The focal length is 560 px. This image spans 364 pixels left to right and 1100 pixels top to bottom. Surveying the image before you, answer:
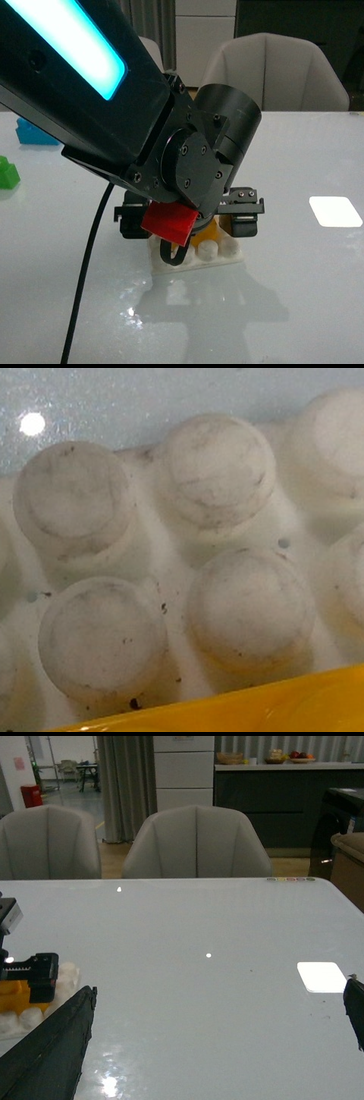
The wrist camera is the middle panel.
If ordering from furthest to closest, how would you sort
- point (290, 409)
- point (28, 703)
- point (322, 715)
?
point (290, 409)
point (28, 703)
point (322, 715)

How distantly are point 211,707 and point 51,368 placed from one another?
0.111 meters

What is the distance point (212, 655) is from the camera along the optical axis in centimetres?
11.3

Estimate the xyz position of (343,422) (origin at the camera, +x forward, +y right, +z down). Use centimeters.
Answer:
(12.7, 3.5, -2.8)

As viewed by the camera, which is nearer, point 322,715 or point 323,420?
point 322,715

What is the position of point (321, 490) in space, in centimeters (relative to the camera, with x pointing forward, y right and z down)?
(12.7, 3.0, -1.3)

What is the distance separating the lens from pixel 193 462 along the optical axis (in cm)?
12.1

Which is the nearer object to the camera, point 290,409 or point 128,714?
point 128,714

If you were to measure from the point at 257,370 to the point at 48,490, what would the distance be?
0.249ft

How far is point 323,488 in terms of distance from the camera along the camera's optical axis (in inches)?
4.97

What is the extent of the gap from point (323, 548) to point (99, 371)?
0.263 ft

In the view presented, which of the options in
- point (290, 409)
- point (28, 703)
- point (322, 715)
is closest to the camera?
point (322, 715)

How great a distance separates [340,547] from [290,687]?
0.043m

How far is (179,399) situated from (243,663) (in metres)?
0.080

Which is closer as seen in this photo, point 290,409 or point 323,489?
point 323,489

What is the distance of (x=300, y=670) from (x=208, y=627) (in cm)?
2.3

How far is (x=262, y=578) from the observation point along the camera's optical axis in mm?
116

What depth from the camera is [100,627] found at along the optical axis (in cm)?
10.7

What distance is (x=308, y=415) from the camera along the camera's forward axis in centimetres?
12.7

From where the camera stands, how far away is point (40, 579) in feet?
0.395

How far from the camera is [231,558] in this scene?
0.385 feet

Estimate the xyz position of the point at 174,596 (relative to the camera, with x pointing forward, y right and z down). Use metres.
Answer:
(0.122, -0.002, 0.010)

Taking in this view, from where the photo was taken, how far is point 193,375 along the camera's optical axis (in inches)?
6.30
